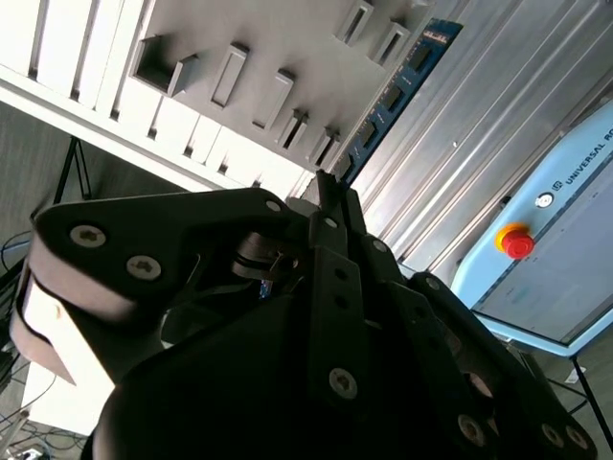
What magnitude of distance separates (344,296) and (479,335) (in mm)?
46

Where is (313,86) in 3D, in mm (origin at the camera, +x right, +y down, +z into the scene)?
(8, -132, 357)

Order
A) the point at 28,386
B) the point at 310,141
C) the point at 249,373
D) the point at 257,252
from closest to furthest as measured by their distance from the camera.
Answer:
the point at 249,373 < the point at 257,252 < the point at 310,141 < the point at 28,386

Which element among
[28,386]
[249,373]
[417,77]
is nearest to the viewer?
[249,373]

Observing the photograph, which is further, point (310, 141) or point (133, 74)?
point (310, 141)

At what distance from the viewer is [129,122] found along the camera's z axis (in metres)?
0.385

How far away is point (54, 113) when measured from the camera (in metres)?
0.379

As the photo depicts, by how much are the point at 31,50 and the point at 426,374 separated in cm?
43.9

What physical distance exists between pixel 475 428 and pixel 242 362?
0.045 meters

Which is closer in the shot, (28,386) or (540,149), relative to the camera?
(540,149)

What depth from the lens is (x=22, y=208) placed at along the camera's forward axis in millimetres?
1404

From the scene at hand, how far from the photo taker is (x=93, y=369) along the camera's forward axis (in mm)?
69

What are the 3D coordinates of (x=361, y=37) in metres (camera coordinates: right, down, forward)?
(0.050, -0.167, 0.334)

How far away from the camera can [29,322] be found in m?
0.082

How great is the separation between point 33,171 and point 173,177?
1.233 meters

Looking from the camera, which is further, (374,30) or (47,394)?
(47,394)

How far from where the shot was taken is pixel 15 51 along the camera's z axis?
35.1 cm

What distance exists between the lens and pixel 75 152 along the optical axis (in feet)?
3.660

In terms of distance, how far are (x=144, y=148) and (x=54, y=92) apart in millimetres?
96

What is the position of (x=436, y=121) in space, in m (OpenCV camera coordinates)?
(0.131, -0.105, 0.377)

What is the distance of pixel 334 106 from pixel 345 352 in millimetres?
325

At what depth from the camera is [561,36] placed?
0.337m

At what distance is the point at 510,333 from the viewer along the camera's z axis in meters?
0.477
